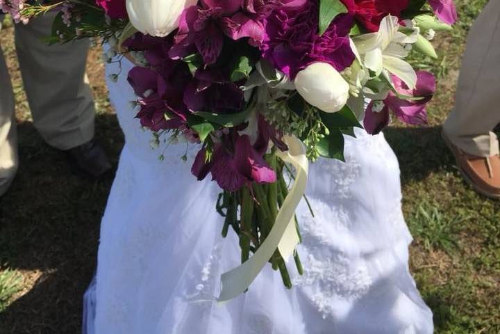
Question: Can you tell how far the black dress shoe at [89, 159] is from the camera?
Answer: 2.34 metres.

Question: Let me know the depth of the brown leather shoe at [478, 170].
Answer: 2.28 metres.

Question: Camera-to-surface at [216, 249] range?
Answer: 1.75 metres.

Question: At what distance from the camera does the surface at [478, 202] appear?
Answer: 2.26 metres.

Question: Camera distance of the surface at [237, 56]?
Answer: 1.27 metres.

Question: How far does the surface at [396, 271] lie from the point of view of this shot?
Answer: 1.88 metres.

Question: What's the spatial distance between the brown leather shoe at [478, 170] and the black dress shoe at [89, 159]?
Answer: 1.00 metres.

